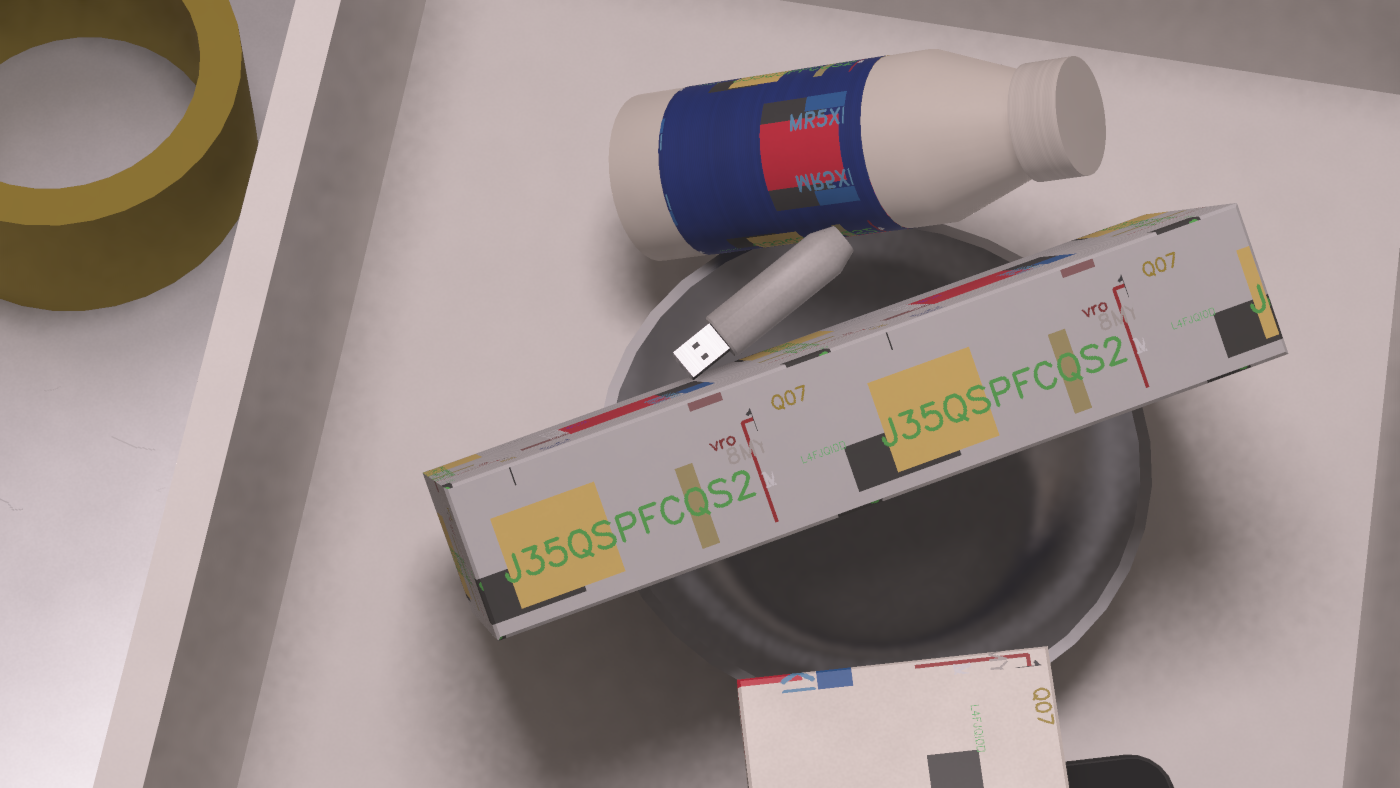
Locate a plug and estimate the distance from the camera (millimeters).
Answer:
[766, 300], 973 millimeters

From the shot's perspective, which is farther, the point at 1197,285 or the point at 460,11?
the point at 460,11

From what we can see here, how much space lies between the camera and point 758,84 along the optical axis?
1.01 metres

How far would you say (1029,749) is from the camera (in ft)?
3.00

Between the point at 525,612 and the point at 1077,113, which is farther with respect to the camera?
the point at 1077,113

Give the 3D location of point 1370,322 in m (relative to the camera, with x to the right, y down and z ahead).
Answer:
(0.182, -0.019, 1.065)

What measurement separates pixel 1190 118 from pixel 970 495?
0.442 ft

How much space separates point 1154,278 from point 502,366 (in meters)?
0.21

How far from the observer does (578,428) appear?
3.091ft

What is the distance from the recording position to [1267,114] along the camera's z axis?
1094 mm

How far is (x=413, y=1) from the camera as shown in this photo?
1.08m

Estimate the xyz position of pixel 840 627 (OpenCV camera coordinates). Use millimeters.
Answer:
(36, 61, 1019)

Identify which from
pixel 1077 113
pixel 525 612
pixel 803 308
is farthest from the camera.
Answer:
pixel 803 308

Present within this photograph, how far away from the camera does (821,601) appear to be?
3.354ft

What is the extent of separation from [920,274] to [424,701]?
174 millimetres

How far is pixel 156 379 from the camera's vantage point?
41.60 inches

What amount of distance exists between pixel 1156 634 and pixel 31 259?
31.2cm

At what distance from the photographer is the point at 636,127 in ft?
3.34
